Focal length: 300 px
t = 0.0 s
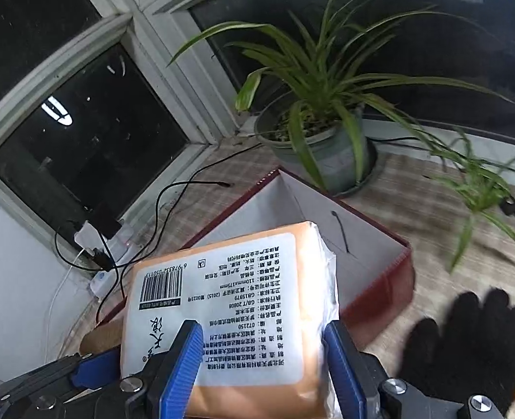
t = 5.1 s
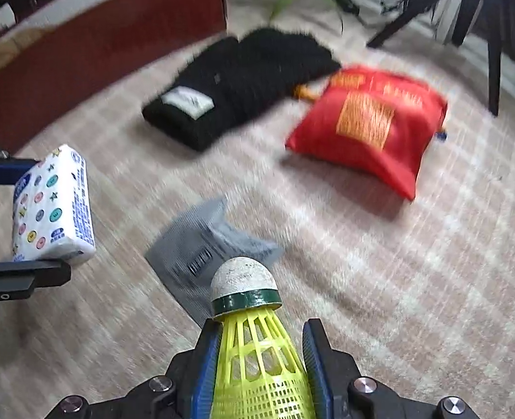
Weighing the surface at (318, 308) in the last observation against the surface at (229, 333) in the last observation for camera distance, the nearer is the surface at (229, 333) in the last observation.
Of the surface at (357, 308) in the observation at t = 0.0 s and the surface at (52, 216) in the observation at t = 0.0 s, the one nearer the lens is the surface at (357, 308) in the observation at t = 0.0 s.
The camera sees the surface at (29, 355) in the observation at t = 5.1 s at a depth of 6.5 in.
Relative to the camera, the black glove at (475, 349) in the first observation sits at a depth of 7.2 in.
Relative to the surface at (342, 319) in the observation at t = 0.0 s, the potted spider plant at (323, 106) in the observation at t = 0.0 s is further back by 5.5 in.
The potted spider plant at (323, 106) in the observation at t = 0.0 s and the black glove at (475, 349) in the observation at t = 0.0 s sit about 11.8 in from each other.
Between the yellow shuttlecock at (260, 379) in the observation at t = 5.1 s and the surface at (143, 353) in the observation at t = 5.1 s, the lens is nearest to the yellow shuttlecock at (260, 379) in the observation at t = 5.1 s.
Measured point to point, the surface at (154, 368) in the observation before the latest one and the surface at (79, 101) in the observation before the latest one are 22.5 in apart.
